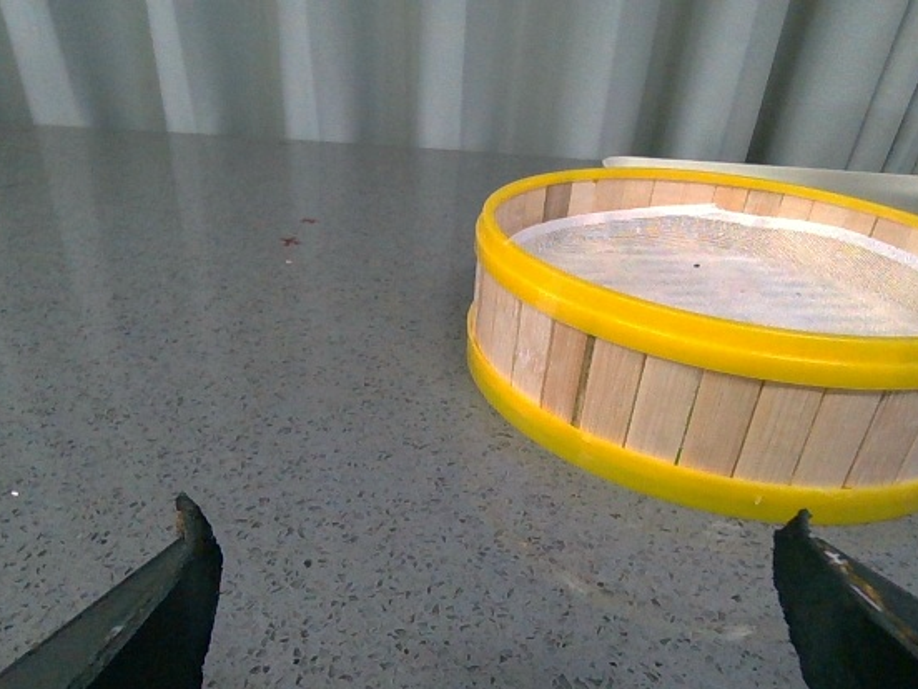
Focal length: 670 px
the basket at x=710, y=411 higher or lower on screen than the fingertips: Higher.
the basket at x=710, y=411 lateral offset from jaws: Right by 8 cm.
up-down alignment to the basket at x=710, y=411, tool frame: Down by 4 cm.
